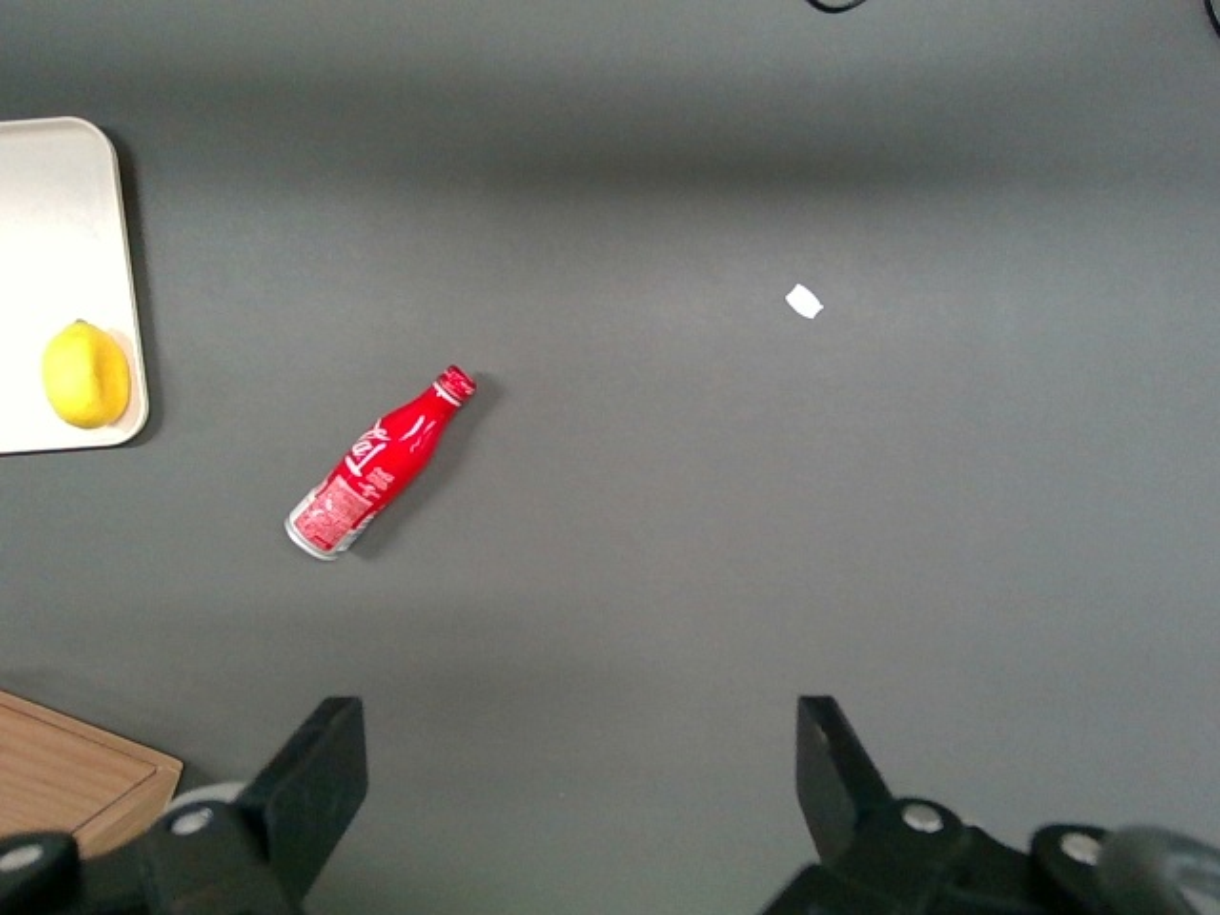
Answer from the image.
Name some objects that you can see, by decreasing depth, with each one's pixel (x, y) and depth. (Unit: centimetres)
- white paper piece: [803, 302], 57.9 cm
- red bottle: [401, 443], 54.7 cm

